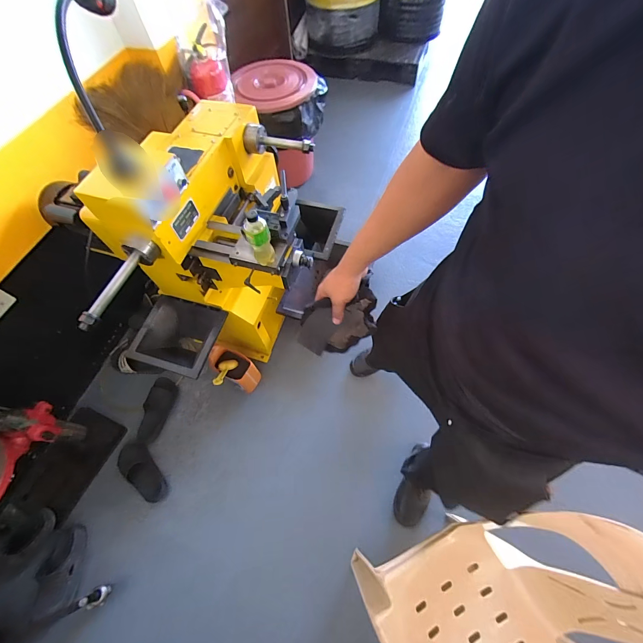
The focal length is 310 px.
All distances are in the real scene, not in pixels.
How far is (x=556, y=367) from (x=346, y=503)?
1.160m

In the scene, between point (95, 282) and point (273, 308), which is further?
point (273, 308)

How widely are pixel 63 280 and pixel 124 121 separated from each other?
0.720m

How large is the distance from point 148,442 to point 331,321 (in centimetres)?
109.3

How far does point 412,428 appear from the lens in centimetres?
123.3

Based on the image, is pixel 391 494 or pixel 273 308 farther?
pixel 273 308

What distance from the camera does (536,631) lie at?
0.667 meters

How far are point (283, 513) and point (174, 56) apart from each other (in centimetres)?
187.2

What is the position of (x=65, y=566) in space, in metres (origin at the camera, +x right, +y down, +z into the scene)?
(-0.875, 0.839, 1.059)

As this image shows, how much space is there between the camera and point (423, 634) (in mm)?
669

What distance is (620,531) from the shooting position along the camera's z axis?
46.7 cm

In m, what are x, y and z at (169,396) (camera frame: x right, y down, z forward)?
(-0.658, 0.324, 1.341)

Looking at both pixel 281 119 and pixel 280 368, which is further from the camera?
pixel 281 119

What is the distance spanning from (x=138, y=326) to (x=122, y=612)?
3.571 ft

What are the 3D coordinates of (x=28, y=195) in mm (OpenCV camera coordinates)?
(-1114, -480, 1177)

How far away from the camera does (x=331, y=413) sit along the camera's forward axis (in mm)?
1307

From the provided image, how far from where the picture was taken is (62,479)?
1233mm

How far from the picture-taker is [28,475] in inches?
45.83

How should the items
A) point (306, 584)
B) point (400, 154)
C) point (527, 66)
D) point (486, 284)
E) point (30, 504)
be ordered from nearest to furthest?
point (527, 66) → point (486, 284) → point (306, 584) → point (30, 504) → point (400, 154)

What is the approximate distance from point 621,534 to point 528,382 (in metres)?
0.424

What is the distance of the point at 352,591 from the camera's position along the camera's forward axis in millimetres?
1031

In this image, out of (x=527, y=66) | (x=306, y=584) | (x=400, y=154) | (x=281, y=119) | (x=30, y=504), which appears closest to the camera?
(x=527, y=66)

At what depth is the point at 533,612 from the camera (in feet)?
2.222
